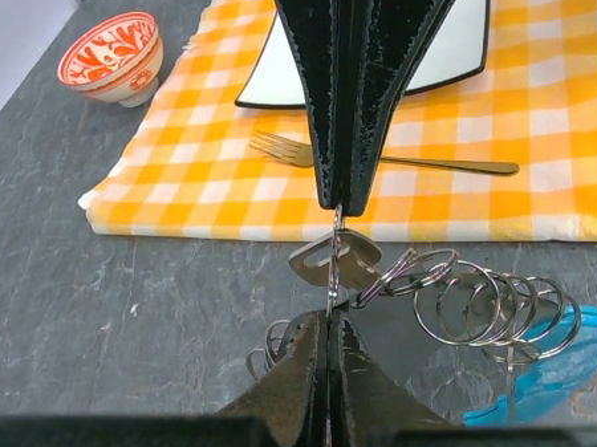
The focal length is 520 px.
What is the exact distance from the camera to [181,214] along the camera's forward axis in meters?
0.43

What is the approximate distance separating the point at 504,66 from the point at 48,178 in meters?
0.45

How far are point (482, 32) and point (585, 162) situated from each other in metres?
0.15

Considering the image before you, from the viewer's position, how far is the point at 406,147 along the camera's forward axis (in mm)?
398

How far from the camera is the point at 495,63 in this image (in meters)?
0.41

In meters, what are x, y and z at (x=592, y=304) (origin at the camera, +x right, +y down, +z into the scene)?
(0.167, 0.046, 0.281)

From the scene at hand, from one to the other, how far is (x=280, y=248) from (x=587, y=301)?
20.8cm

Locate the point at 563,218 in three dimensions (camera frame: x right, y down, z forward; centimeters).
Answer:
(16.1, -0.3, 30.7)

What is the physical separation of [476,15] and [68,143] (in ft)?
1.43

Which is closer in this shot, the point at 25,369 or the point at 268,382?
the point at 268,382

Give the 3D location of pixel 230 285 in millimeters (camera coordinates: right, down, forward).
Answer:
(-50, 46, 385)

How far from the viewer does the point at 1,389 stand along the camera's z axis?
0.41m

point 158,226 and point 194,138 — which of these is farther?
point 194,138

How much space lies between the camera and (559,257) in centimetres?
30.5

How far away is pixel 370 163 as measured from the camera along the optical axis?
0.12 meters

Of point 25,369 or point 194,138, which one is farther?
point 194,138

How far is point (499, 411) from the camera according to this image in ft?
0.85

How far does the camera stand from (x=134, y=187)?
0.48 m

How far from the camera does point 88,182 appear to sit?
530 mm

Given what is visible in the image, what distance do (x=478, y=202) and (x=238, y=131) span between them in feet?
0.77

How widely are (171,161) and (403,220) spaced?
0.24m

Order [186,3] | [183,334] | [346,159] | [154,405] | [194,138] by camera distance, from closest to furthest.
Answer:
[346,159], [154,405], [183,334], [194,138], [186,3]

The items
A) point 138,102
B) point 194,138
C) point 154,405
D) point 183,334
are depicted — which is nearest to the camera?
point 154,405
